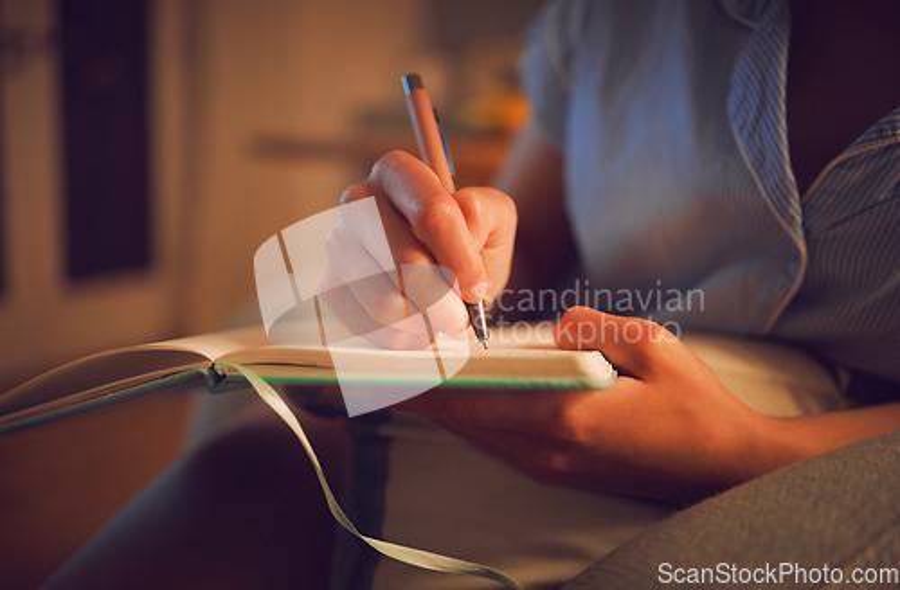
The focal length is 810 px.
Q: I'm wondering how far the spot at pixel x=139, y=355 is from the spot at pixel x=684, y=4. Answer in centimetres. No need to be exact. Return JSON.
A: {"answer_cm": 35}
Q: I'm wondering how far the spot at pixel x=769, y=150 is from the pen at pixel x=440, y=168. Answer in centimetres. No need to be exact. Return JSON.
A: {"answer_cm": 16}
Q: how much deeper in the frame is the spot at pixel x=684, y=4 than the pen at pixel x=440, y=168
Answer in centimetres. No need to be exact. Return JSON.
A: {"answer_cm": 8}
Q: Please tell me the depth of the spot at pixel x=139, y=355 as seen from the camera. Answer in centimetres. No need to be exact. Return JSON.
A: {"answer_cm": 30}
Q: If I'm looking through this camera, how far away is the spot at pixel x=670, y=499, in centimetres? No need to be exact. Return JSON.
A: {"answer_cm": 35}
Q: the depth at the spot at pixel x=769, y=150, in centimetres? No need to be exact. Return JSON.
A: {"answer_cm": 40}
